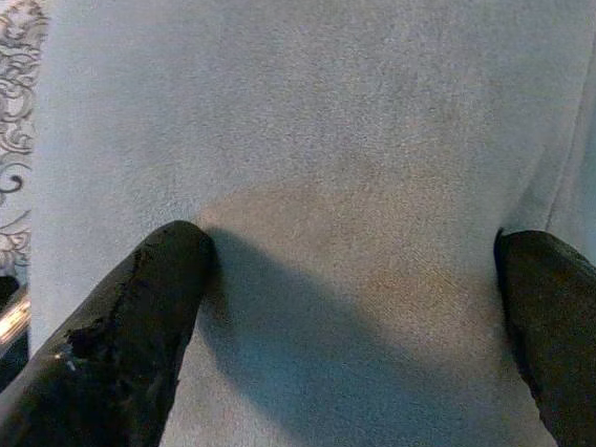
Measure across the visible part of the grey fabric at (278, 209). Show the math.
Actual span ≈ 15.4 cm
Endpoints: (35, 209), (574, 209)
Span in the image = 574 - 35 = 539 px
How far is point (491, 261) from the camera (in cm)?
9.2
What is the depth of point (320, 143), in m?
0.094
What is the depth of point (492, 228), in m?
0.094
